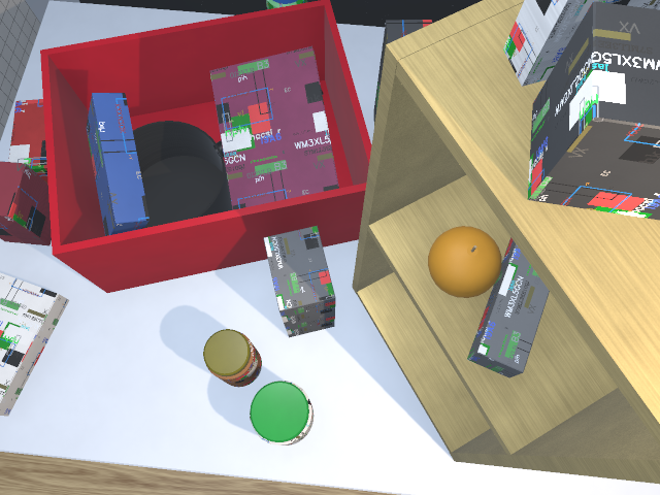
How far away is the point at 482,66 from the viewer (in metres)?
0.318

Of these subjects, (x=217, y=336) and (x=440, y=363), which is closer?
(x=217, y=336)

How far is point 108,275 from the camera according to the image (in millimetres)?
743

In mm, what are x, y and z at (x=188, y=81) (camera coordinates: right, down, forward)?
(-220, -257, 856)

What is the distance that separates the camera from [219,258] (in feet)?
2.542

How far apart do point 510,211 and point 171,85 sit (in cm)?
70.0

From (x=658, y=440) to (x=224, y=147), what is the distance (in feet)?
2.100

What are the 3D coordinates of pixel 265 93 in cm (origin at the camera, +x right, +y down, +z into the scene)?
(-9.0, -21.5, 77.0)

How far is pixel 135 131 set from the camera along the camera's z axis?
785 millimetres

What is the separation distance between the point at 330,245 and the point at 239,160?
0.604 feet

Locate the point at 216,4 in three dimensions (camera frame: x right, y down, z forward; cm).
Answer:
(-22.4, -47.8, 108.7)

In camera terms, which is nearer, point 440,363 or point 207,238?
point 207,238

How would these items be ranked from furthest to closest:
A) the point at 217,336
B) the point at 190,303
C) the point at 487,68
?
1. the point at 190,303
2. the point at 217,336
3. the point at 487,68

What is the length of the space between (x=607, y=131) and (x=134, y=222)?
545 mm

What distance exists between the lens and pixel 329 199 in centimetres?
67.5

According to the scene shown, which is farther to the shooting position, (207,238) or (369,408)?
(369,408)

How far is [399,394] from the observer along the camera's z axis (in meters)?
0.756

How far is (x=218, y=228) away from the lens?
680 mm

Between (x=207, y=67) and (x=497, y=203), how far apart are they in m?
0.658

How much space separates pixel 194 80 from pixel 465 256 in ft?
1.857

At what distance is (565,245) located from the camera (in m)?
0.280

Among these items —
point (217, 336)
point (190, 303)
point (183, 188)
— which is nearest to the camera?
point (217, 336)

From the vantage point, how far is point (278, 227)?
720mm
